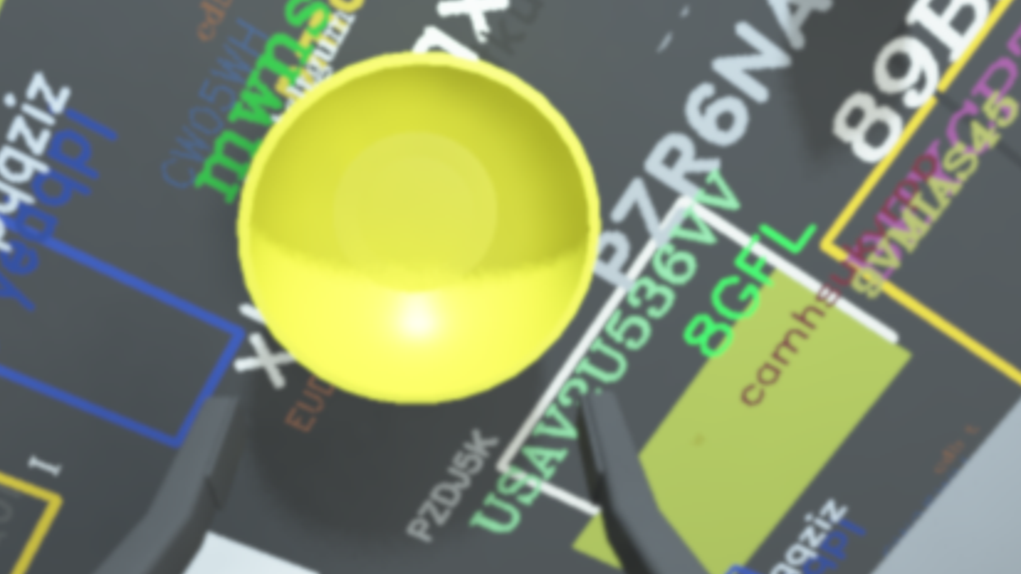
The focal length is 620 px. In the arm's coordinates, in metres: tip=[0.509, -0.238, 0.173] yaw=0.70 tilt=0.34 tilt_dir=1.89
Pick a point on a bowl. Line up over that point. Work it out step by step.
Bowl: at (419, 226)
Going straight down, the gripper lands at: (391, 264)
Error right in the image ≈ 0.011 m
Error up in the image ≈ 0.014 m
Image right, in the arm's axes = (cos(yaw), sin(yaw)) = (cos(0.70), sin(0.70)) = (0.765, 0.644)
Image up, in the arm's axes = (-sin(yaw), cos(yaw)) = (-0.644, 0.765)
Move = error right × image right + error up × image up = 0.011 × (0.765, 0.644) + 0.014 × (-0.644, 0.765) = (-0.001, 0.018) m
Goal = tip + move = (0.509, -0.238) + (-0.001, 0.018) = (0.508, -0.220) m
Distance to move = √((-0.001)² + 0.018²) = 0.018 m
Lined up to begin with (within 0.02 m)? 0.018 < 0.02, so yes
